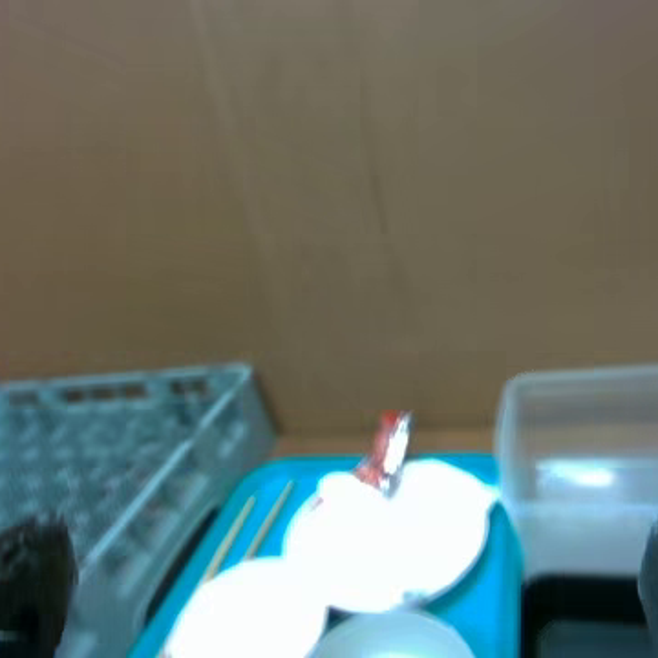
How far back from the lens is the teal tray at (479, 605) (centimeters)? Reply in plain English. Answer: It's about 46.2 centimetres away.
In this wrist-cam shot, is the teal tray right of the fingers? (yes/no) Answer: yes
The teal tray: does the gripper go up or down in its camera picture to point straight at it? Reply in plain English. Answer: Down.
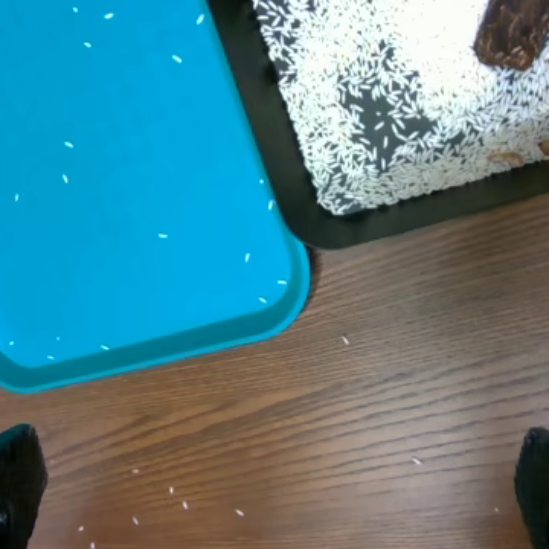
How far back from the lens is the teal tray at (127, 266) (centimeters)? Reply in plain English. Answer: It's about 34.0 centimetres away.
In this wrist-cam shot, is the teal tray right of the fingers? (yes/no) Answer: no
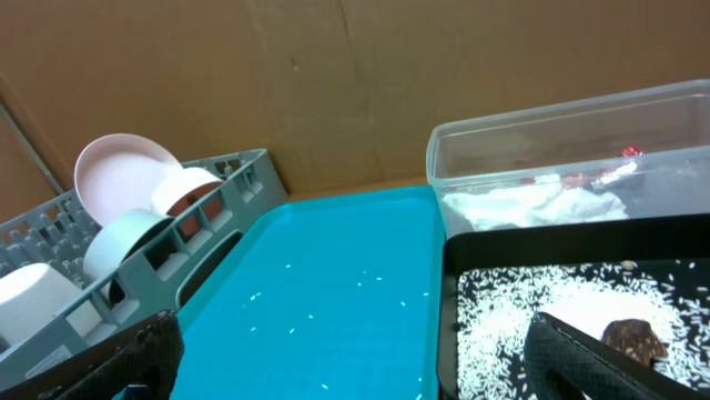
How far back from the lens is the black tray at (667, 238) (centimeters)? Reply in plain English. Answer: It's about 31.3 centimetres away.
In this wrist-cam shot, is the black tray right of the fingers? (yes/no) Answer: yes
